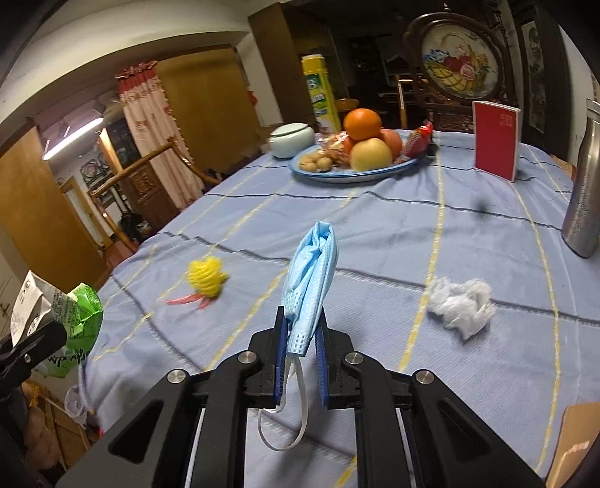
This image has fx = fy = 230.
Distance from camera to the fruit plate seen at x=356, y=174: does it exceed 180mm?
yep
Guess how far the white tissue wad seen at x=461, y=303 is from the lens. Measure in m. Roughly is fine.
roughly 0.14m
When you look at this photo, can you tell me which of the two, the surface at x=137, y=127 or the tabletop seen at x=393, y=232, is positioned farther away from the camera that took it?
the surface at x=137, y=127
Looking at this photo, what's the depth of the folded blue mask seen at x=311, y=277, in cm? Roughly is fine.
roughly 11cm
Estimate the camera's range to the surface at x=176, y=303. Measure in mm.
roughly 273mm
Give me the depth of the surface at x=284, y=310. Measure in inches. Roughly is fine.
roughly 4in
